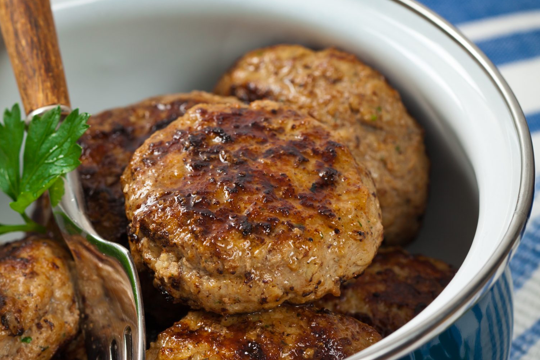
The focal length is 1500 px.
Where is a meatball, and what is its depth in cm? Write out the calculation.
Position in the image: (248, 207)
Edges: (124, 193), (379, 222)
Size in the image = √((379 − 124)² + (222 − 193)²) = 257 px
True size ≈ 7.1 cm
Depth = focal length × true size ÷ size in the image = 1500 × 7.1 ÷ 257 = 41.4 cm
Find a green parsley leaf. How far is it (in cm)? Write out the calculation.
Position in the image: (49, 154)
Edges: (19, 212), (73, 109)
Size in the image = √((73 − 19)² + (212 − 109)²) = 116 px
True size ≈ 3.4 cm
Depth = focal length × true size ÷ size in the image = 1500 × 3.4 ÷ 116 = 44.0 cm
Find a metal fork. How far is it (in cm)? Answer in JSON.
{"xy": [104, 296], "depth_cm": 43.5}
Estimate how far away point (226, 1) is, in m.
0.50
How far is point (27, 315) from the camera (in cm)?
42.3
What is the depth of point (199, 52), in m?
0.52
